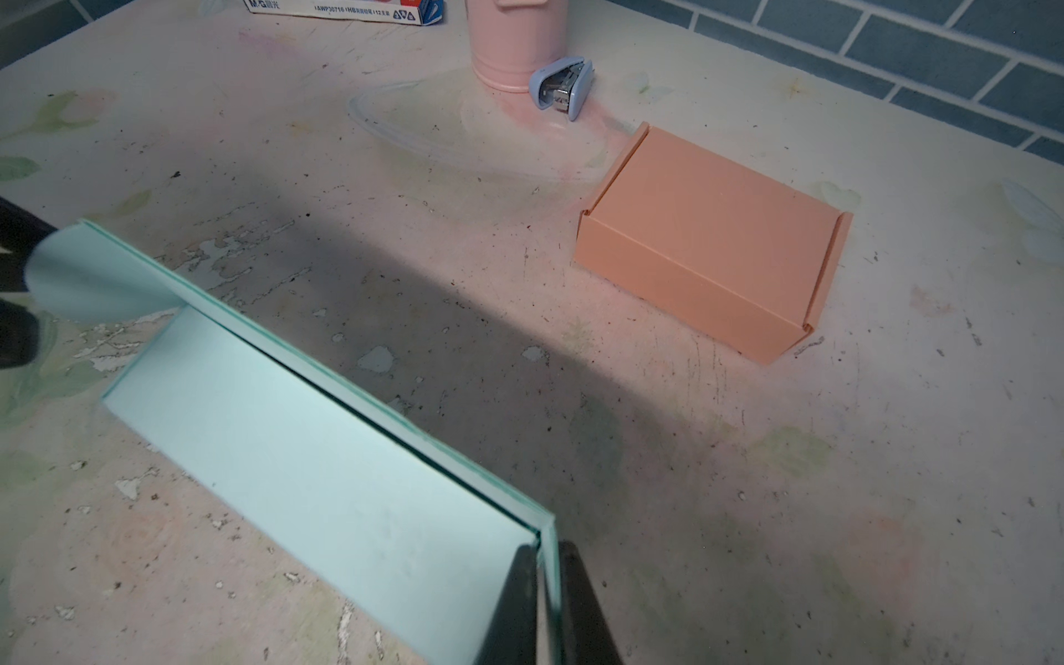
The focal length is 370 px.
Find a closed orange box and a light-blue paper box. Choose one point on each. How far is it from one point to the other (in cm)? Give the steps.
Closed orange box: pixel (708, 241), depth ≈ 23.7 cm
Light-blue paper box: pixel (322, 460), depth ≈ 11.4 cm
Difference in the image plane ≈ 19.7 cm
Depth difference = 23.7 − 11.4 = 12.3 cm
Distance = √(difference in the image plane² + depth difference²) = √(19.7² + 12.3²) = 23.2 cm
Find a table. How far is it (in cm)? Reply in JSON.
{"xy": [518, 322], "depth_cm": 25.8}
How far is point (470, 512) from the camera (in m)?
0.109
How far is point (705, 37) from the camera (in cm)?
40.7
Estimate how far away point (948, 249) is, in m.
0.299
